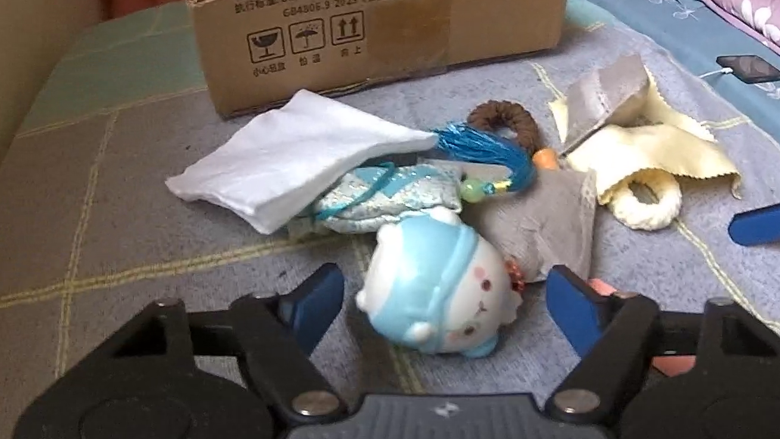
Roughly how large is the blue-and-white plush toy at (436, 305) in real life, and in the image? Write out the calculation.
Physical span ≈ 4.4 cm
Opposite edges: (421, 352), (464, 223)
Span in pixels = √((464 − 421)² + (352 − 223)²) = 136 px
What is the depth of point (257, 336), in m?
0.079
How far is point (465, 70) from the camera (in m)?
0.303
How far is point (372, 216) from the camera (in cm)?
15.8
